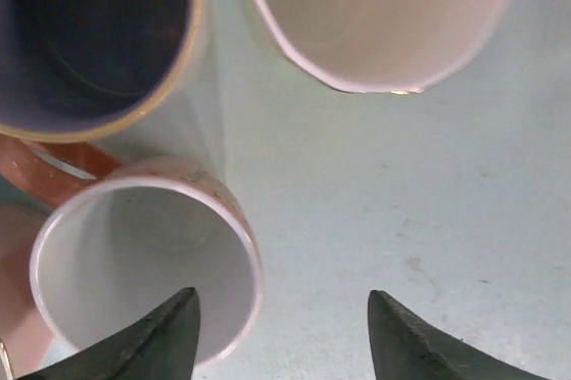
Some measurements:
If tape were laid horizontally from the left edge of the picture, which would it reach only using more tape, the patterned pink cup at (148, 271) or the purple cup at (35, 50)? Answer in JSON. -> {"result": "the patterned pink cup"}
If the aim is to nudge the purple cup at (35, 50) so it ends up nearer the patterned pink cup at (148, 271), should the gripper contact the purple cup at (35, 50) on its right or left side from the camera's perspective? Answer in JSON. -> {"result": "left"}
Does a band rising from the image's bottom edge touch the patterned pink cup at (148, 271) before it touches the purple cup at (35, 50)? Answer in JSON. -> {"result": "yes"}
